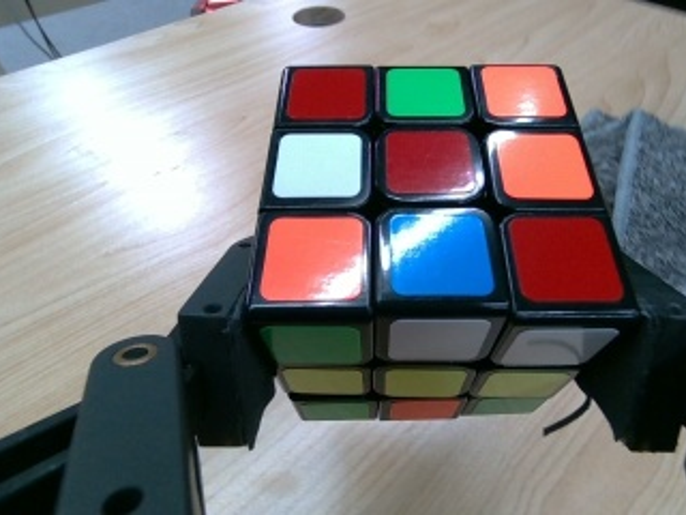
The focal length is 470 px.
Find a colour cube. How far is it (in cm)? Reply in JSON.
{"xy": [438, 292], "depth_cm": 7.0}
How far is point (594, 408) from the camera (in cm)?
18.0
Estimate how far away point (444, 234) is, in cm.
7.6
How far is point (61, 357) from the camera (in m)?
0.20
